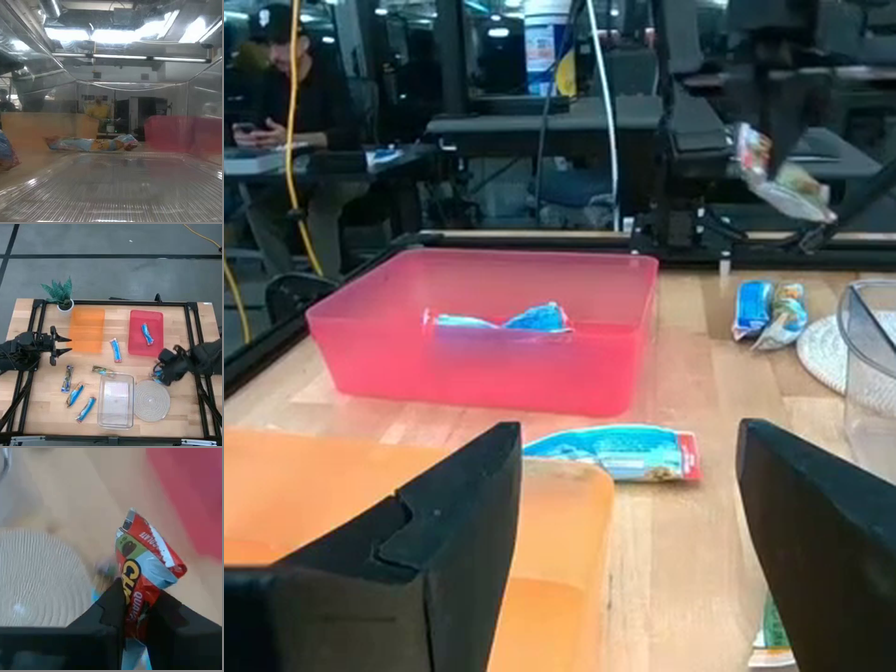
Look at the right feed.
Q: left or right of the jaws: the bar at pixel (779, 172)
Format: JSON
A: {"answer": "right"}
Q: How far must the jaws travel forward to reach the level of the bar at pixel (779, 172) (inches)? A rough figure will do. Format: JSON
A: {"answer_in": 16}
